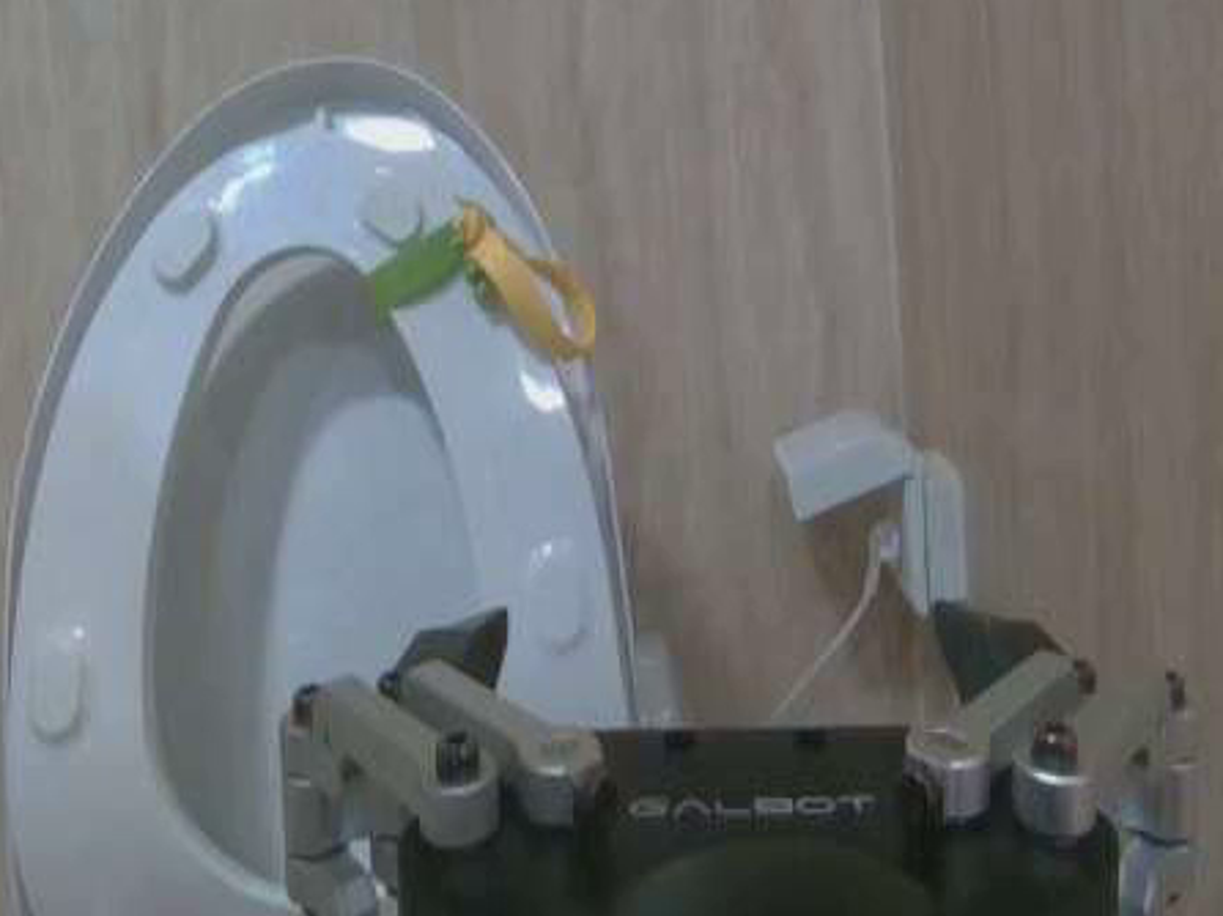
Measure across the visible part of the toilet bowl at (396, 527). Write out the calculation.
Physical span ~ 37.8 cm
Opposite edges: (13, 543), (613, 519)
Span in the image = sqrt((613 - 13)**2 + (543 - 519)**2) = 600 px
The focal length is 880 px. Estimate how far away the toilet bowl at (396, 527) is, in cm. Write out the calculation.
Distance from the camera = focal length * physical span / span in the image = 880 * 37.8 / 600 = 55.4 cm
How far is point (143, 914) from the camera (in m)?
0.536
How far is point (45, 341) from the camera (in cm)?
84.8
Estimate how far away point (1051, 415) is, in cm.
60.5
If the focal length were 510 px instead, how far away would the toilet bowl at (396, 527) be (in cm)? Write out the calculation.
Distance from the camera = focal length * physical span / span in the image = 510 * 37.8 / 600 = 32.1 cm
